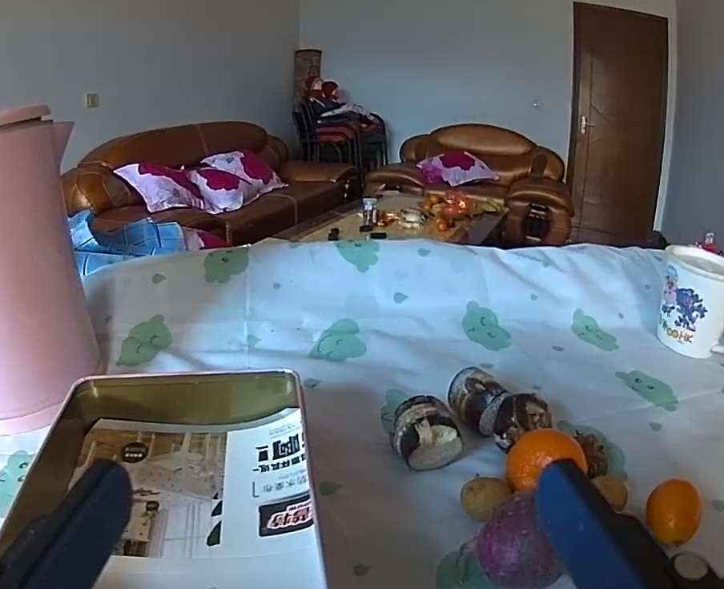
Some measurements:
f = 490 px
Prompt: Length of the straight line joining the open pink tin box near 187,529 and the passion fruit near 515,553 (inches)? Number only.
Response: 6.6

Prompt: How much farther off is the open pink tin box near 187,529 than the passion fruit near 515,553 (inches)? Number only.
Response: 1.7

Prompt: What's the range from the camera to the surface at 349,303 (inches)? Number only.
Response: 18.5

Prompt: Less than 19 inches from the camera: is that where the surface at 335,449 is?
Response: Yes.

Prompt: Which sits in front relative to the camera, the surface at 161,412 or the surface at 354,144?
Response: surface at 161,412

